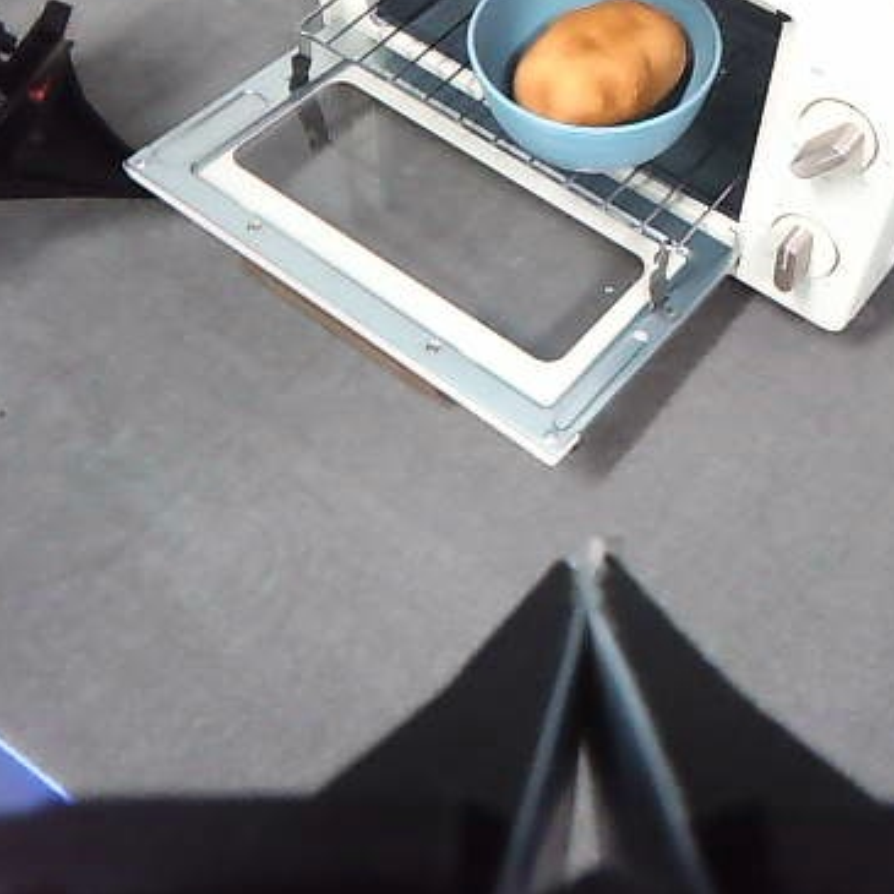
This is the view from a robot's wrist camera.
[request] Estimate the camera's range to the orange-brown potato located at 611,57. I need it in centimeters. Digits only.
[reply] 50.8
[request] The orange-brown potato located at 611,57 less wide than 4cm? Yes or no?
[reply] no
